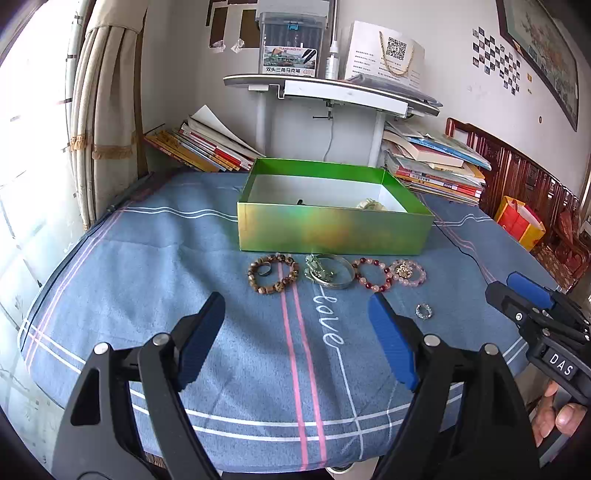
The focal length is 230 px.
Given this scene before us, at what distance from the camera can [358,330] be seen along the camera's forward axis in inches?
8.37

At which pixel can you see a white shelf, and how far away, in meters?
(332, 89), 0.345 meters

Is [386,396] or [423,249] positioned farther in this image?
[423,249]

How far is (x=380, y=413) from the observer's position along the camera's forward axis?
0.137m

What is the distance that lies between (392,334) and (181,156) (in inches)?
23.22

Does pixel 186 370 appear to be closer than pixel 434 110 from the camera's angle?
Yes

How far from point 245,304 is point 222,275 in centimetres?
5.2

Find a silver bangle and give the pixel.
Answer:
(329, 271)

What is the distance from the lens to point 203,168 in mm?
535

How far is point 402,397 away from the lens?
147 mm

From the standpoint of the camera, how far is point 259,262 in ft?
0.931

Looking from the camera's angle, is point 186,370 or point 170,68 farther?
point 170,68

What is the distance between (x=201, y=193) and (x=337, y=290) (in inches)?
13.26

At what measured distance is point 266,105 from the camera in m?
0.538

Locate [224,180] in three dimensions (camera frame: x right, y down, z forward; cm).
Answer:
(-16.5, -12.5, 50.2)

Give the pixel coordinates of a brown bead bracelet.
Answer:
(275, 288)

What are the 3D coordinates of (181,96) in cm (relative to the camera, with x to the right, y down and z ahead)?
(-34.7, -42.1, 53.4)

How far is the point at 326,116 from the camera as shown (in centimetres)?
62.5

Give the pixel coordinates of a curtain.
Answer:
[107,122]

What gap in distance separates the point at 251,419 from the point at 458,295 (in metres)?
0.297

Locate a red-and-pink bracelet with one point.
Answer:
[373, 288]

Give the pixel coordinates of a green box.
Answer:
(332, 233)

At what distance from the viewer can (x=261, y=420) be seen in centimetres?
13.1
